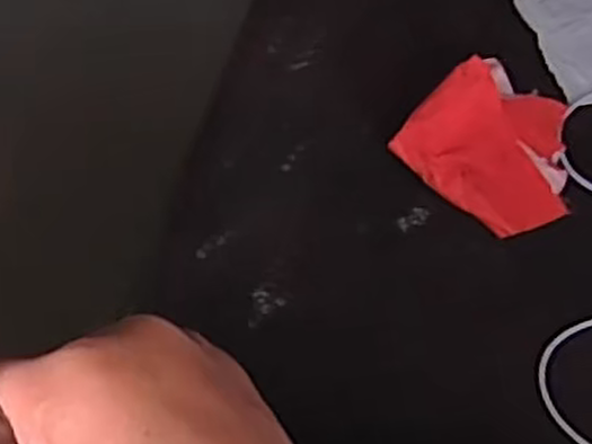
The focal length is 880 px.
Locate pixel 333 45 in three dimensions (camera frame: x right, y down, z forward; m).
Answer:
(0.027, -0.128, 0.645)

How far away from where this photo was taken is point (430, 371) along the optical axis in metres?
0.532

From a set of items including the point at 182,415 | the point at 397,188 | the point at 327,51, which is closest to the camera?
the point at 182,415

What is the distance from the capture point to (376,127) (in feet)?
1.952

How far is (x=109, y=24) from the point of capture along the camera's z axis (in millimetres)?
1950

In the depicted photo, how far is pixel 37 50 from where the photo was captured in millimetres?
1957

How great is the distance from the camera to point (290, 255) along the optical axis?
1.839ft

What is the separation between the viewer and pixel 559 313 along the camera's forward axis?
0.533m

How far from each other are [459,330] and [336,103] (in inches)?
7.10

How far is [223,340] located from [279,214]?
9.2 cm

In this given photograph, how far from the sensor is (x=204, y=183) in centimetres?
58.1

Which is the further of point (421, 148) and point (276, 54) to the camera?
point (276, 54)

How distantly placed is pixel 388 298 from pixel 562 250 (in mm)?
109

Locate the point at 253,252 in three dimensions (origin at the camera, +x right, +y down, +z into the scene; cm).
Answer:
(-2.7, 1.9, 55.2)

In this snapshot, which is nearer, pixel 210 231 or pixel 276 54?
pixel 210 231

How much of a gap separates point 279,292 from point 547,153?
0.196 metres

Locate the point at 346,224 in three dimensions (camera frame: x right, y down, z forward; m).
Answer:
(0.033, 0.002, 0.575)

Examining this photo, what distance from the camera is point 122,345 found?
0.206 metres

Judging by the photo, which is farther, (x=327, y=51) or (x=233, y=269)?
(x=327, y=51)

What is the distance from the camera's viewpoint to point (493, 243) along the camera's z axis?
1.807 ft

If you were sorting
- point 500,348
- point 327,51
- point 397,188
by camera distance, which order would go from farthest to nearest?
point 327,51 → point 397,188 → point 500,348

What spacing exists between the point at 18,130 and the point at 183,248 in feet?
5.056

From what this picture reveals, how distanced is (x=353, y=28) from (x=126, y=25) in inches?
54.53
